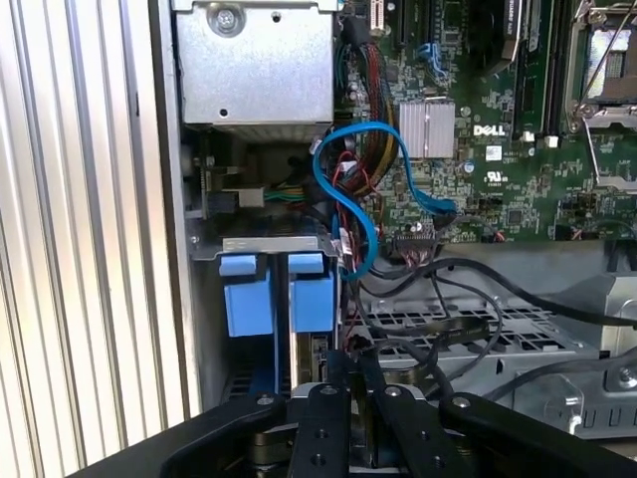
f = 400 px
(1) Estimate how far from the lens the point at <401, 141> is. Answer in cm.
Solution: Roughly 21.2cm
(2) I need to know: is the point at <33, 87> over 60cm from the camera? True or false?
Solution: False
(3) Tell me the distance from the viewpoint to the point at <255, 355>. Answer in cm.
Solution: Roughly 31.8cm
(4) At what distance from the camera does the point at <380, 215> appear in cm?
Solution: Roughly 32.1cm
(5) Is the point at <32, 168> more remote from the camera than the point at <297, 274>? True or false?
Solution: True
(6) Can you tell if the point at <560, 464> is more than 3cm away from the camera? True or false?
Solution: True
